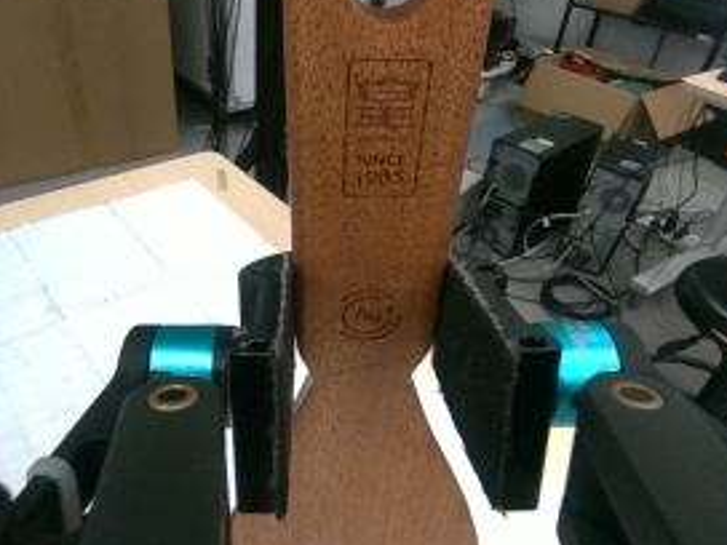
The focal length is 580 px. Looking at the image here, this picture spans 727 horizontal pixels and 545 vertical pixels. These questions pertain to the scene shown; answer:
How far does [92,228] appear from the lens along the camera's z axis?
2.350ft

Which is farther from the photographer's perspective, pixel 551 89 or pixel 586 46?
pixel 586 46

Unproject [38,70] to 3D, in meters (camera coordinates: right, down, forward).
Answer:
(-1.056, -0.658, 1.796)

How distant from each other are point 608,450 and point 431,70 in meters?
0.052

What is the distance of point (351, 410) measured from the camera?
0.108 meters

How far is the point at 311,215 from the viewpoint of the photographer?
8.9 cm

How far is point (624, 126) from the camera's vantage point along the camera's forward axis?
2.358m

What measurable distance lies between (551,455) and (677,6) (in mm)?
2649

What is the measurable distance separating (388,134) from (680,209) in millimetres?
2442

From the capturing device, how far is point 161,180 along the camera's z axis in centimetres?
84.9

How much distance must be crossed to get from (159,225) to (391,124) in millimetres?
707

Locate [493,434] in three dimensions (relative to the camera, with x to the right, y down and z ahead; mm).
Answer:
(17, 22, 80)

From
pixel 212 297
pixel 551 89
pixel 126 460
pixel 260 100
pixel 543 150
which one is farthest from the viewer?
pixel 551 89

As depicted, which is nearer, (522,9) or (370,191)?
(370,191)

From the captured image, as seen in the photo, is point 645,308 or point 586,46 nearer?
point 645,308

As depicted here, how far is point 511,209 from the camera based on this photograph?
6.019 feet

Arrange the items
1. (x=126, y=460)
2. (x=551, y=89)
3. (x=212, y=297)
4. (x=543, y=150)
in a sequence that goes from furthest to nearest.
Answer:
(x=551, y=89) → (x=543, y=150) → (x=212, y=297) → (x=126, y=460)

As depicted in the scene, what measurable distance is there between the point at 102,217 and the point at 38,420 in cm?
33.4

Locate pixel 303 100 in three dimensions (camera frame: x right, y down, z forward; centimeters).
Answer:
(-0.9, -2.4, 8.1)

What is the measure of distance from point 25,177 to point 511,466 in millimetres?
2253

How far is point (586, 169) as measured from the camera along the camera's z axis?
6.295 ft

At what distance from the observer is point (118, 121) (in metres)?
2.042

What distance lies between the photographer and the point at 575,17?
3.041 meters
